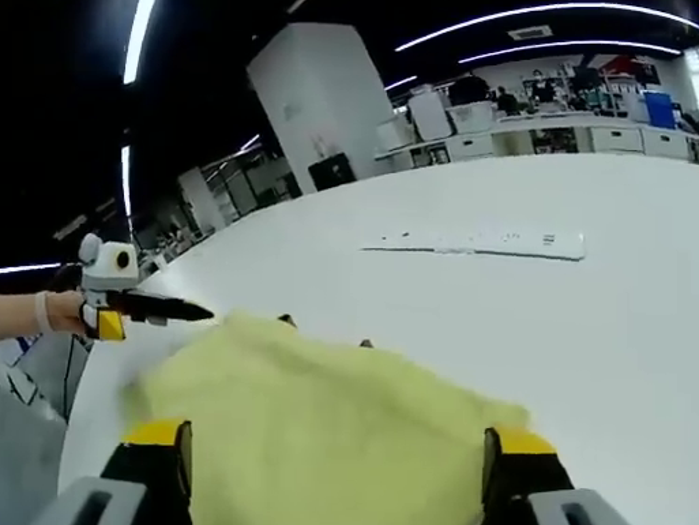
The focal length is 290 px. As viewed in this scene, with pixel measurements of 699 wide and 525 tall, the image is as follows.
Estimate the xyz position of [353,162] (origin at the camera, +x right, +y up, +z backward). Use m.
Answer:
(0.048, 0.972, -2.691)

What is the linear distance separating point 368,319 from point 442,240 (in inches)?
6.32

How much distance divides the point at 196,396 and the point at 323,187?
8.896 ft

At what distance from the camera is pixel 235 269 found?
61.8cm

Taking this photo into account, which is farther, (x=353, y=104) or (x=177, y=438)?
(x=353, y=104)

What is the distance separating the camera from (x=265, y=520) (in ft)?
0.32

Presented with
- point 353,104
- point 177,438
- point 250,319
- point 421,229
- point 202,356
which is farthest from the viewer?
point 353,104

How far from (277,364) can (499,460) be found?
0.606 feet

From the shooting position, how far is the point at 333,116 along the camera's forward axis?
8.393ft

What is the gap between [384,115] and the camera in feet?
9.62

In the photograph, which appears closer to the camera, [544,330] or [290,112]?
[544,330]

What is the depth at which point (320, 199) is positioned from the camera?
1.06 m

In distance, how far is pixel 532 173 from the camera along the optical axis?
1.607ft

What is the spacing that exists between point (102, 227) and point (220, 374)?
6.36m

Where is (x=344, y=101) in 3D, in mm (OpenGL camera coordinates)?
(-34, 1661, -2631)

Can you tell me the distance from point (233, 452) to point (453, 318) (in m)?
0.19

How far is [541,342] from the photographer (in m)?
0.16

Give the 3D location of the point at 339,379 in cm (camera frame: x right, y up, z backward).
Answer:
(-0.6, -7.7, -17.9)

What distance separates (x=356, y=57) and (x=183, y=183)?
4.21 m

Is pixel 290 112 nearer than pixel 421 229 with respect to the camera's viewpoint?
No

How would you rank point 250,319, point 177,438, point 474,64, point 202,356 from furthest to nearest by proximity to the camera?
point 474,64 > point 250,319 > point 202,356 > point 177,438

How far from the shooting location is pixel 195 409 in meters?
0.20

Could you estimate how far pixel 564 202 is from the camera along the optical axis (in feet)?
1.08
